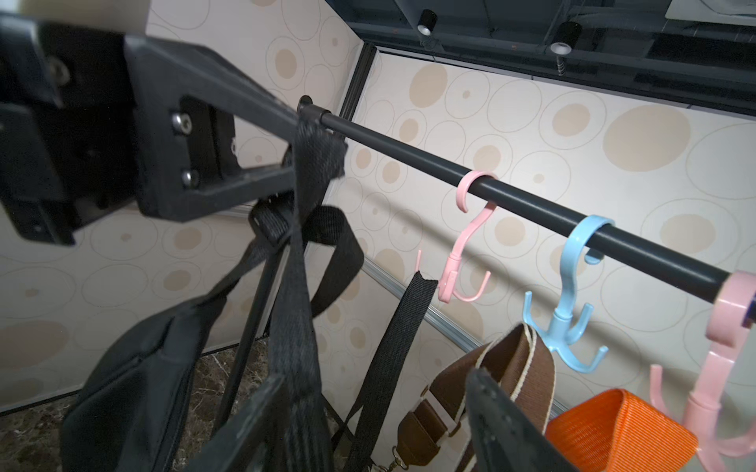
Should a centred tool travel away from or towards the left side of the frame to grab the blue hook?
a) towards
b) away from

b)

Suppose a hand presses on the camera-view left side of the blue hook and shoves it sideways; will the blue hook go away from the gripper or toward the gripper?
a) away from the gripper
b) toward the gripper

a)

